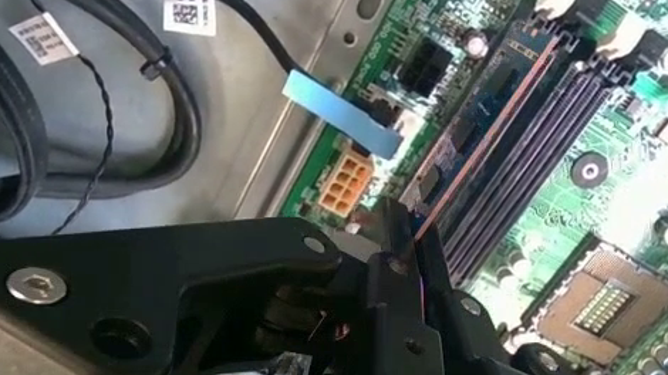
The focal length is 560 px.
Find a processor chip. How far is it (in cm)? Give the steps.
Pixel: (610, 300)
Opposite edges: (575, 351), (635, 261)
Size in the image = √((635 − 575)² + (351 − 261)²) = 108 px
Real size ≈ 4.0 cm
Distance from the camera = focal length × real size ÷ size in the image = 560 × 4.0 ÷ 108 = 20.7 cm
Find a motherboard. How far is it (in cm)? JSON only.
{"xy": [603, 87], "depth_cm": 16.2}
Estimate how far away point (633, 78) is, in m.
0.15
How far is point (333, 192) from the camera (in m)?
0.17
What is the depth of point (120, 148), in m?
0.19
